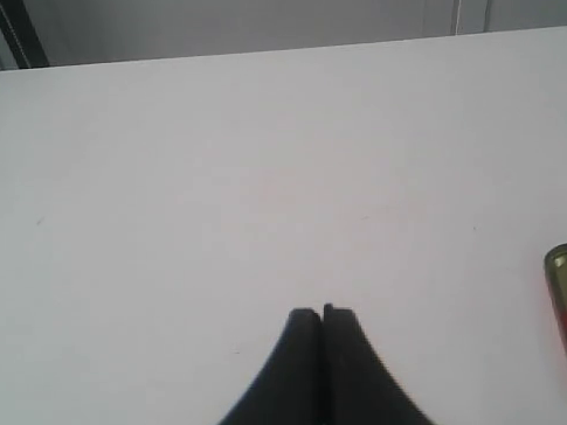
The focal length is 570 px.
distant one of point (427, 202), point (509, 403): Point (427, 202).
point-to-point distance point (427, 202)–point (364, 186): 0.058m.
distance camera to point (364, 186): 0.506m.
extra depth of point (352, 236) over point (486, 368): 0.103m.
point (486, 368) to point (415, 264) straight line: 0.096m.
